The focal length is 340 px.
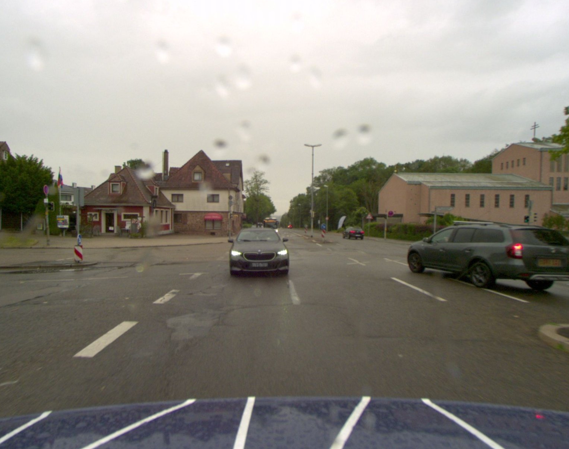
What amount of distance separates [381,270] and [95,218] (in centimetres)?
3093

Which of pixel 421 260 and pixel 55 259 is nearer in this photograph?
pixel 421 260

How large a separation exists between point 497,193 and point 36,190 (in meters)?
67.2

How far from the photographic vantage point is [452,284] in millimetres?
9445

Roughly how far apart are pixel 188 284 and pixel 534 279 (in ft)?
26.9

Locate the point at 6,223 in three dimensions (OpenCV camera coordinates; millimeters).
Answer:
(-24031, -77, 27084)

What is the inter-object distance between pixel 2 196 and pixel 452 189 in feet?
207

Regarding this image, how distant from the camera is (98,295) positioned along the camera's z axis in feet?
26.2

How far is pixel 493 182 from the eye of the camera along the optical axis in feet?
208

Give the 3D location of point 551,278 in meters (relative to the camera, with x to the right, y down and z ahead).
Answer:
(5.46, 1.12, 7.62)

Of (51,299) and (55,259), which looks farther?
(55,259)

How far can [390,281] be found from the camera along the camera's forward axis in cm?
979

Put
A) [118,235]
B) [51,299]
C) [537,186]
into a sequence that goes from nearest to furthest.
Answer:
[51,299] → [118,235] → [537,186]

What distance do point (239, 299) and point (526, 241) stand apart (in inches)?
250

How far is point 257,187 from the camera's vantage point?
62160mm

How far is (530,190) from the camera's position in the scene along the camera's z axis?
6275 centimetres

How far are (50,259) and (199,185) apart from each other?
28.4 meters

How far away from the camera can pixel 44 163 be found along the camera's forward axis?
28.3 meters

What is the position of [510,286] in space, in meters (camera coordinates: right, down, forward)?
(5.87, 1.63, 9.58)

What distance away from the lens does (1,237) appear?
21.9 metres

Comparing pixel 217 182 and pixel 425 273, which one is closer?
pixel 425 273

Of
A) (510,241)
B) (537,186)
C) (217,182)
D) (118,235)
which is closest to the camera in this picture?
(510,241)

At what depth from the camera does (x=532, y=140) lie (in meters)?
71.7
